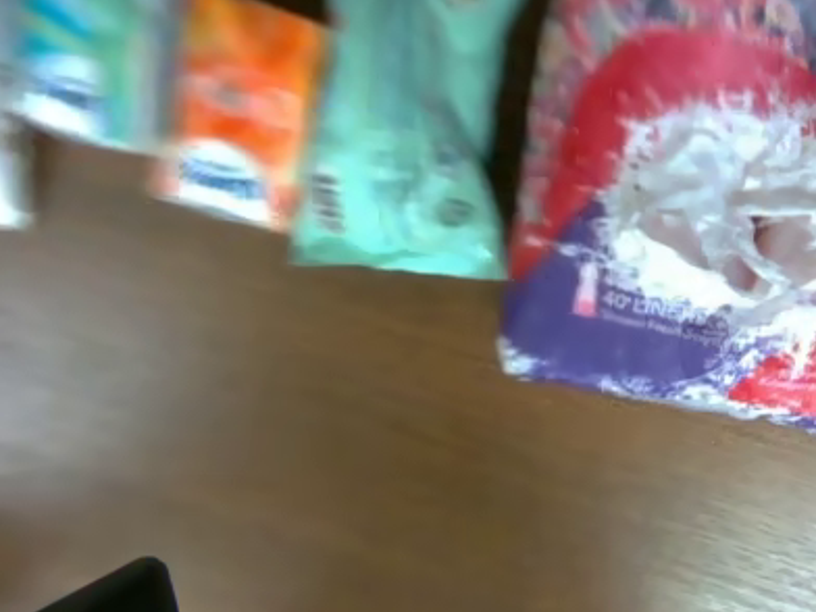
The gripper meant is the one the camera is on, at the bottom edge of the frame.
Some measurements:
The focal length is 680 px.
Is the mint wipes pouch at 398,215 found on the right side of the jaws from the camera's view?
no
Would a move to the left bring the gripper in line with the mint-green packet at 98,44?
yes
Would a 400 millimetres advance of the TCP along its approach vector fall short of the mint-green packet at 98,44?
no
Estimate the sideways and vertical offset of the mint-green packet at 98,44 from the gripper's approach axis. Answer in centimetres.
Shift 14.2 centimetres left and 7.2 centimetres up.
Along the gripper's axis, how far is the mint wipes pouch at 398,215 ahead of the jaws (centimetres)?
About 14.8 centimetres along the axis.
